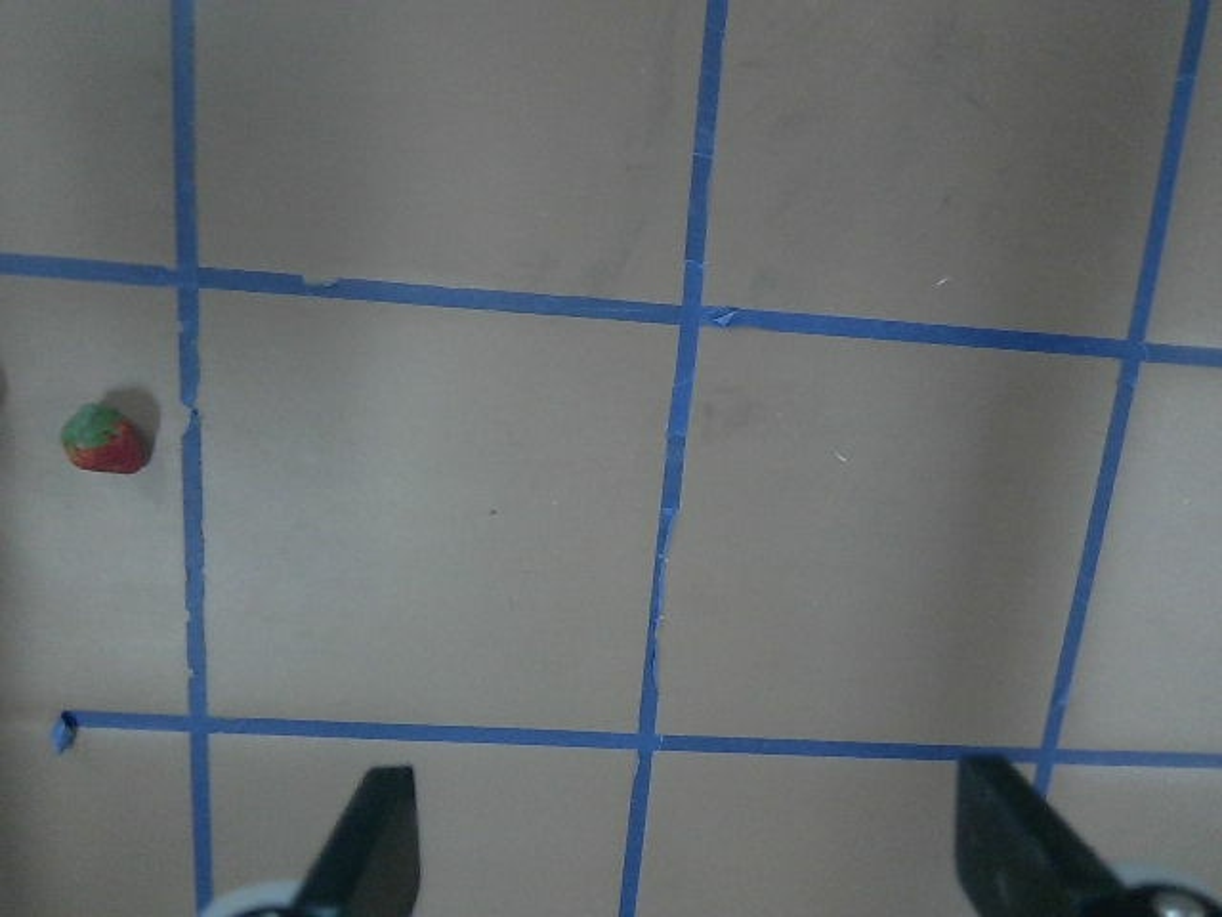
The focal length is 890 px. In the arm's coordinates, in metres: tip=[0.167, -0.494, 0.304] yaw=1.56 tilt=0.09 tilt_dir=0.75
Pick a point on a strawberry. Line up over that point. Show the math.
Strawberry: pixel (100, 438)
Where the gripper would land: (605, 475)
Offset right in the picture ≈ -0.233 m
Offset up in the picture ≈ 0.032 m
Picture right, in the arm's axes = (cos(yaw), sin(yaw)) = (cos(1.56), sin(1.56)) = (0.011, 1.000)
Picture up, in the arm's axes = (-sin(yaw), cos(yaw)) = (-1.000, 0.011)
Move = offset right · picture right + offset up · picture up = -0.233 · (0.011, 1.000) + 0.032 · (-1.000, 0.011) = (-0.035, -0.233) m
Target = tip + move = (0.167, -0.494) + (-0.035, -0.233) = (0.132, -0.727) m
Length of the move = √((-0.035)² + (-0.233)²) = 0.236 m
Already lined up (within 0.02 m)? 0.236 ≥ 0.02, so no
